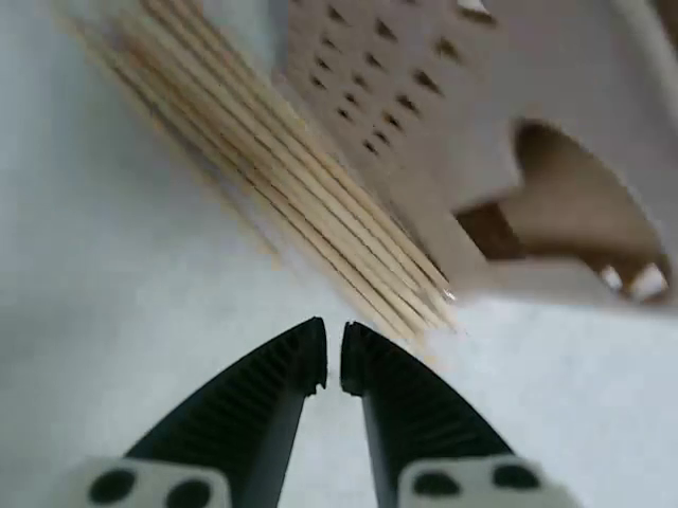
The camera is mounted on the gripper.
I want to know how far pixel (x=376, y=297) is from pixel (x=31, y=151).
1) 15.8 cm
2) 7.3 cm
1
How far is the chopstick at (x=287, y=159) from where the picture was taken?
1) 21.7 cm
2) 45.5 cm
1
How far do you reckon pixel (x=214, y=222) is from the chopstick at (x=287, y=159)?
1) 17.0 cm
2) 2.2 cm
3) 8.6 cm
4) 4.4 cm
4
